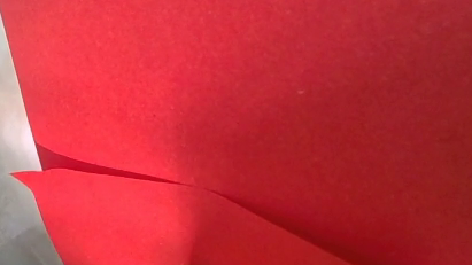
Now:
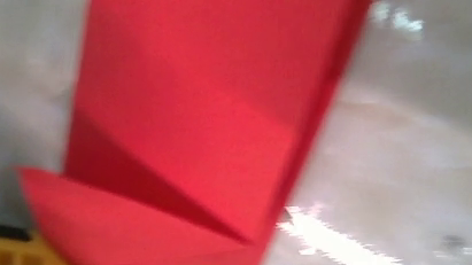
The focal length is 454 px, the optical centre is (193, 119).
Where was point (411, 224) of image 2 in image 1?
out of view
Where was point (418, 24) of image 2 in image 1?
out of view
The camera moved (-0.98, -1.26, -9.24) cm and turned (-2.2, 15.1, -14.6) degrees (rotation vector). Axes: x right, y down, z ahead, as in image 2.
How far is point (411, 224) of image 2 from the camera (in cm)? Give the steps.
Match in image 1: out of view, so can't triangulate
Depth by eye ≈ 13.5 cm
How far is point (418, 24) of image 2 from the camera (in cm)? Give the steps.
Match in image 1: out of view, so can't triangulate
Depth by eye ≈ 12.3 cm
